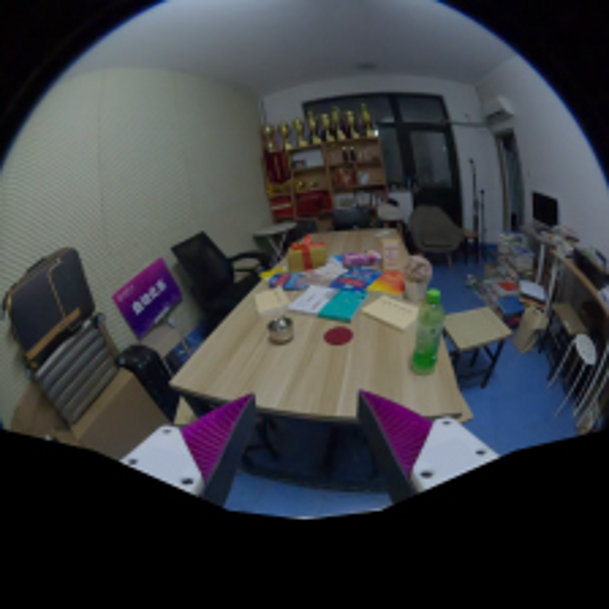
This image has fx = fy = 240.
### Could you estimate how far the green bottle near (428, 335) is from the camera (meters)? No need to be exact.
0.48

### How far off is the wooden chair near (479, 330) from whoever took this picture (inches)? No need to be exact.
39

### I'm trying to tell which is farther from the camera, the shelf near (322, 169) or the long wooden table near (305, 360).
shelf

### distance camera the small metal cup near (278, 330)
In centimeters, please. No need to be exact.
72

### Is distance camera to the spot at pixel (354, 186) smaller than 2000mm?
no

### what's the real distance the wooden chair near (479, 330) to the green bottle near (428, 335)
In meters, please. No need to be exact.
0.83

